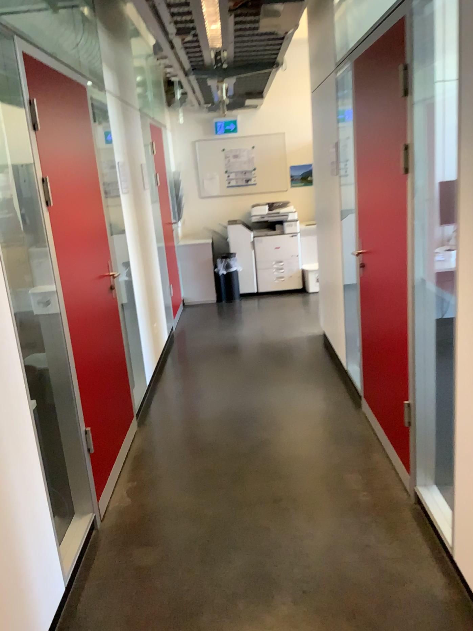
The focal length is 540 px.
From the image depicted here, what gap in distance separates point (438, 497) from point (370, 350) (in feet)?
3.57

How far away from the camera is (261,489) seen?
276cm

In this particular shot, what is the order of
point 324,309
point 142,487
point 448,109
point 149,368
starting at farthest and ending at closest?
point 324,309 → point 149,368 → point 142,487 → point 448,109

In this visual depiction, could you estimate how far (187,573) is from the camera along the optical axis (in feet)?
7.30

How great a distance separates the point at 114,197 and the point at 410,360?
2.18 m

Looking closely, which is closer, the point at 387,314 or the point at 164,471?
the point at 387,314

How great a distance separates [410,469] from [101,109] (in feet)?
9.56

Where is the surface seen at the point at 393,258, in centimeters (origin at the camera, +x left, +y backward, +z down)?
(-72, -248, -26)

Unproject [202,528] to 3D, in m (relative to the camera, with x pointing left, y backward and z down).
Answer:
(0.16, -2.51, 0.98)

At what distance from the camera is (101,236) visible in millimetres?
3155

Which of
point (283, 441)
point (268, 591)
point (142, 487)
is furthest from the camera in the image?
point (283, 441)

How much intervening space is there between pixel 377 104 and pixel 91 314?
1.77 m

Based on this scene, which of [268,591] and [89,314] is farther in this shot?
[89,314]

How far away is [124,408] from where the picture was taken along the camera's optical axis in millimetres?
3331

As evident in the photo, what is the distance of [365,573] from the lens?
7.02ft

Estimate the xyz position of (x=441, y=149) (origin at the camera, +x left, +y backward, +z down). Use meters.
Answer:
(-0.78, -2.03, -0.63)

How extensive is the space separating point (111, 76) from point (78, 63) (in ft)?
2.31

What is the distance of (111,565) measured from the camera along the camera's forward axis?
91.2 inches

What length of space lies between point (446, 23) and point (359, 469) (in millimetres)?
2092

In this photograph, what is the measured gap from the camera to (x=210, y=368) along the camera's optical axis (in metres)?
4.50

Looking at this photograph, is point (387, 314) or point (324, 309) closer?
point (387, 314)

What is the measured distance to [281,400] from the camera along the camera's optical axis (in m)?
3.78

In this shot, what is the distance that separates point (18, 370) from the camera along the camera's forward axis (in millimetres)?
1822
